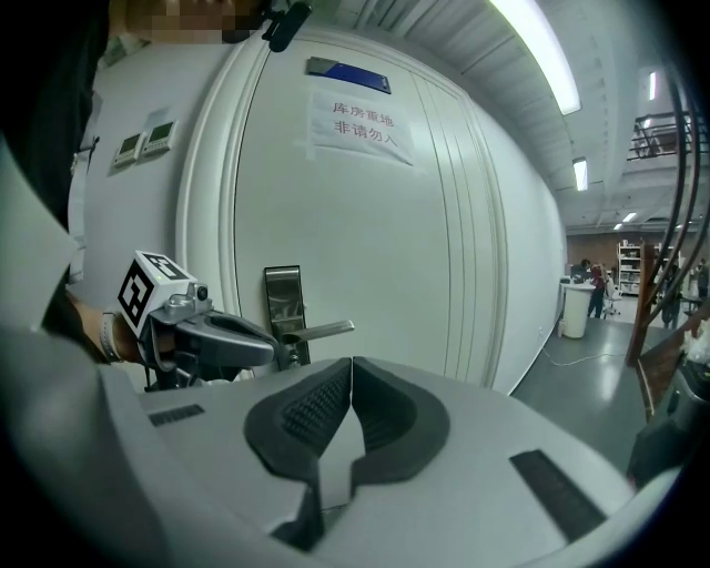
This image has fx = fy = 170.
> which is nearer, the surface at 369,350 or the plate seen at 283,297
plate seen at 283,297
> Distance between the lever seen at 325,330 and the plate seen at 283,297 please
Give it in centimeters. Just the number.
10.5
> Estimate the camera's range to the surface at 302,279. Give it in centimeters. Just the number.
33.8
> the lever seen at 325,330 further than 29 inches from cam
no
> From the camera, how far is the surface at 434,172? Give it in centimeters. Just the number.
45.6
